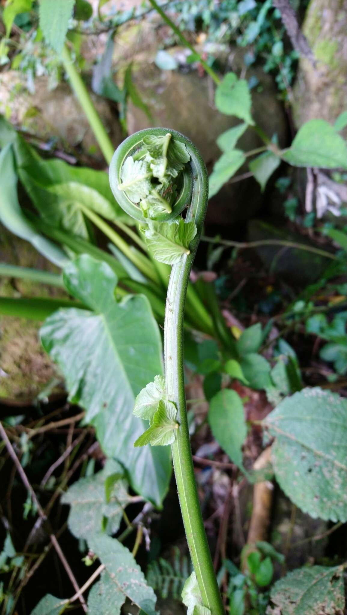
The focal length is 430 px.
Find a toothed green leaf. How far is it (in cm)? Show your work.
Position in the image: (97, 502)
Endpoints: (74, 535), (121, 466)
Span in the image = sqrt((121 - 74)^2 + (535 - 466)^2) = 83 px
Physical span ≈ 8.3 cm
Distance = focal length * physical span / span in the image = 430 * 8.3 / 83 = 43.0 cm
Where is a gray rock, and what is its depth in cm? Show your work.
Position in the image: (207, 125)
Endpoints: (139, 53), (262, 201)
Span in the image = sqrt((262 - 139)^2 + (201 - 53)^2) = 192 px
Physical span ≈ 34.1 cm
Distance = focal length * physical span / span in the image = 430 * 34.1 / 192 = 76.4 cm
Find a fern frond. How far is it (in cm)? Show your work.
Position in the image: (169, 575)
Endpoints: (156, 591), (185, 556)
Span in the image = sqrt((185 - 156)^2 + (591 - 556)^2) = 45 px
Physical span ≈ 4.6 cm
Distance = focal length * physical span / span in the image = 430 * 4.6 / 45 = 44.0 cm
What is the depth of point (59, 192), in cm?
51.5
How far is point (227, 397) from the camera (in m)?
0.41
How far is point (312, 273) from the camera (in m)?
0.79
